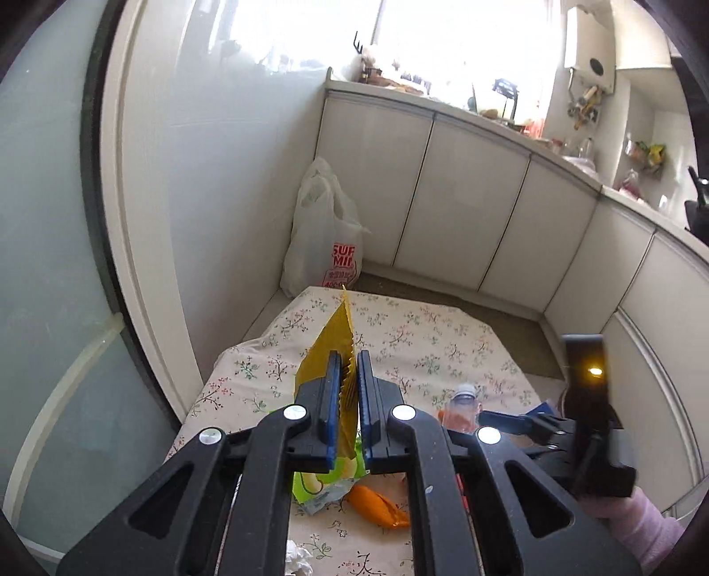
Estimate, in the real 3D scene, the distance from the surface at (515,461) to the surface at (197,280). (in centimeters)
About 55.3 cm.

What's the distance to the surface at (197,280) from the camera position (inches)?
The surface at (197,280) sits about 18.9 in away.

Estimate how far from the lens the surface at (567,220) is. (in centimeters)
86.2 cm, roughly.

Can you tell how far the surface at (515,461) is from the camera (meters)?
Around 0.051 m.

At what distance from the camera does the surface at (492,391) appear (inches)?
That's 17.6 in.

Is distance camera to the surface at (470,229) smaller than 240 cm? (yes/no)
yes

